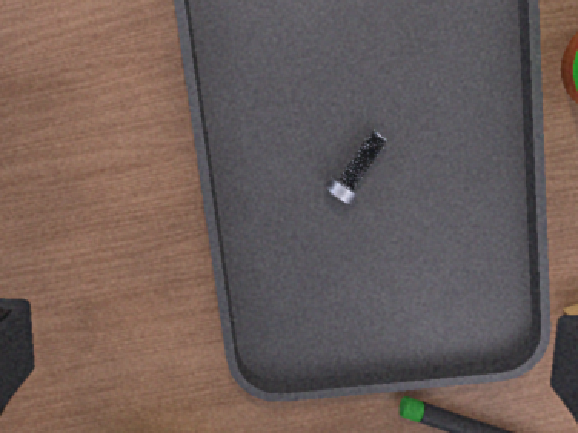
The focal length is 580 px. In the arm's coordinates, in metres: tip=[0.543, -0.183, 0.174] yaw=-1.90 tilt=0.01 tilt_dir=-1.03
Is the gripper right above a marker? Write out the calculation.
Marker: pixel (481, 432)
Where the gripper would land: (290, 152)
Offset right in the picture ≈ 0.120 m
Offset up in the picture ≈ -0.169 m
Picture right, in the arm's axes = (cos(yaw), sin(yaw)) = (cos(-1.90), sin(-1.90)) = (-0.323, -0.946)
Picture up, in the arm's axes = (-sin(yaw), cos(yaw)) = (0.946, -0.323)
Move = offset right × picture right + offset up × picture up = 0.120 × (-0.323, -0.946) + (-0.169) × (0.946, -0.323) = (-0.199, -0.059) m
New position = tip + move = (0.543, -0.183) + (-0.199, -0.059) = (0.344, -0.242) m
Distance to move = √((-0.199)² + (-0.059)²) = 0.208 m
Lined up (within 0.02 m)? 0.208 ≥ 0.02, so no
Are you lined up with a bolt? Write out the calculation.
Bolt: pixel (355, 169)
Where the gripper would land: (290, 152)
Offset right in the picture ≈ 0.036 m
Offset up in the picture ≈ -0.007 m
Picture right, in the arm's axes = (cos(yaw), sin(yaw)) = (cos(-1.90), sin(-1.90)) = (-0.323, -0.946)
Picture up, in the arm's axes = (-sin(yaw), cos(yaw)) = (0.946, -0.323)
Move = offset right × picture right + offset up × picture up = 0.036 × (-0.323, -0.946) + (-0.007) × (0.946, -0.323) = (-0.018, -0.032) m
New position = tip + move = (0.543, -0.183) + (-0.018, -0.032) = (0.525, -0.215) m
Distance to move = √((-0.018)² + (-0.032)²) = 0.037 m
Lined up (within 0.02 m)? 0.037 ≥ 0.02, so no
